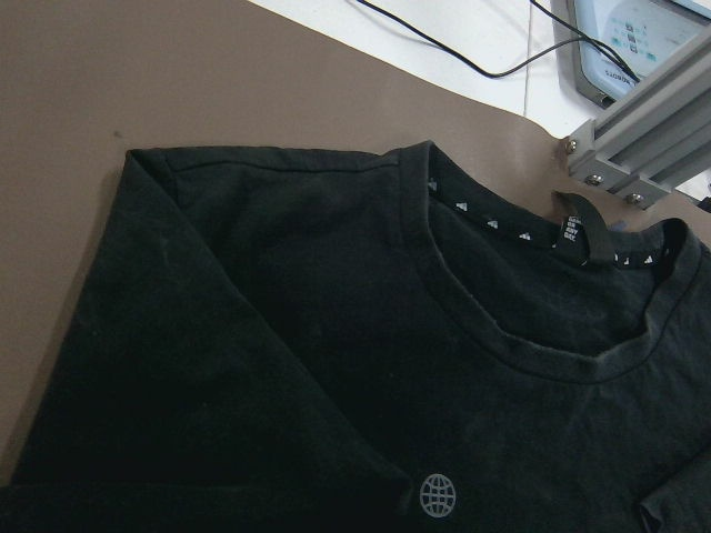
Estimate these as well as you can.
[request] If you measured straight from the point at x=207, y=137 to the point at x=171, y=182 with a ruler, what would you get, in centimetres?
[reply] 3.9 cm
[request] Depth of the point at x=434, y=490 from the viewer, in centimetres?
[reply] 22.5 cm
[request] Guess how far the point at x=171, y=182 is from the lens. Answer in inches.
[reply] 8.9 in
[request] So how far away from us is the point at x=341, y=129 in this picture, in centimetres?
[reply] 28.5 cm
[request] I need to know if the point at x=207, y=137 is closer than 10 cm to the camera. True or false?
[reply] false
